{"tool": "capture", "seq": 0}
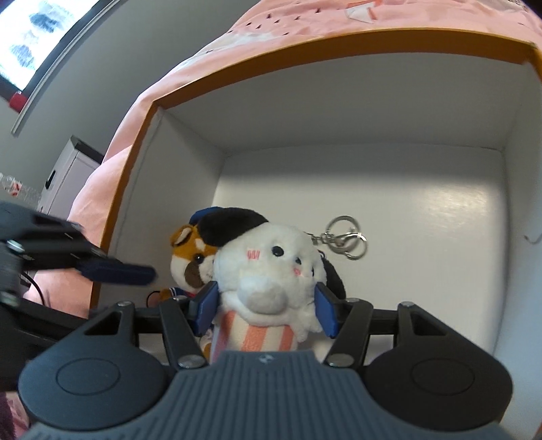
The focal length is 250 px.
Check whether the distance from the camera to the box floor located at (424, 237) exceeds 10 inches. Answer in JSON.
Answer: {"answer": false}
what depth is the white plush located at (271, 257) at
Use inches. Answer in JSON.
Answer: {"answer_in": 5.1}
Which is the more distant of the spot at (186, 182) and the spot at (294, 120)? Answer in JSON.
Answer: {"answer": "spot at (186, 182)"}
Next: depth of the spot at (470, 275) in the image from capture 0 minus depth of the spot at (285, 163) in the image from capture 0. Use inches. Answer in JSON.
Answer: {"answer_in": -4.1}
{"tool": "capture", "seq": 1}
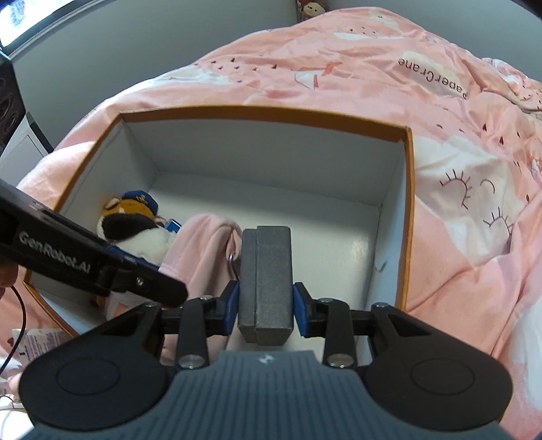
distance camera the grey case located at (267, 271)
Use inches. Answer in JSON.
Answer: {"answer_in": 5.8}
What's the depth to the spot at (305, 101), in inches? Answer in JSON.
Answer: {"answer_in": 13.7}
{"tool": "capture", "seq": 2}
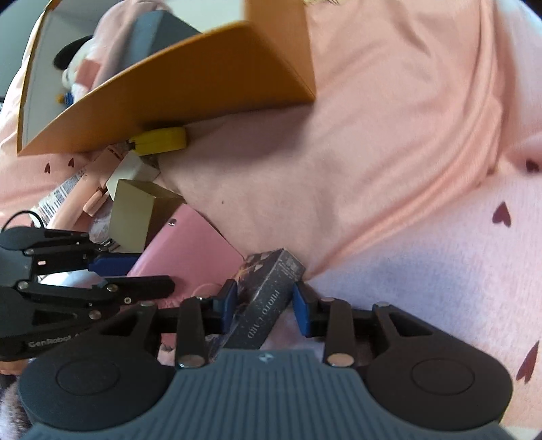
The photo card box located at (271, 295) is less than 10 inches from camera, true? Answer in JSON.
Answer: {"answer": true}
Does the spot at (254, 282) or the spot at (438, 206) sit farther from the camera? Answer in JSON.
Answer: {"answer": "spot at (254, 282)"}
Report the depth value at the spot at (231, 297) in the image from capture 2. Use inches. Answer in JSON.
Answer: {"answer_in": 4.7}
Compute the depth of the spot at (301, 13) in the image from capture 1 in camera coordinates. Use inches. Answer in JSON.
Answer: {"answer_in": 58.8}
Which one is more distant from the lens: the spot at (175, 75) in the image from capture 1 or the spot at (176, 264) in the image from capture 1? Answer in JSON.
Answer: {"answer": "spot at (175, 75) in the image from capture 1"}
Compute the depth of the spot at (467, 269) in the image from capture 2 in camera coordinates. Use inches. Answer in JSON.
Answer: {"answer_in": 3.1}
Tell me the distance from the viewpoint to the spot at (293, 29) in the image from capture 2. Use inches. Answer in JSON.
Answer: {"answer_in": 4.5}
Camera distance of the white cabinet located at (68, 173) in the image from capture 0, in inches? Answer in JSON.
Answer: {"answer_in": 21.8}
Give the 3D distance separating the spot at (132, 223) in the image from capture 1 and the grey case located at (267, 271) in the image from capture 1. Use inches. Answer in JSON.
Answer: {"answer_in": 5.1}
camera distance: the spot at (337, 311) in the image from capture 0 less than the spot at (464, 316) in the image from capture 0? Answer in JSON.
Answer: {"answer": true}
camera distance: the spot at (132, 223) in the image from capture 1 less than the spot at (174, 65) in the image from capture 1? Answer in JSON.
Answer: {"answer": true}
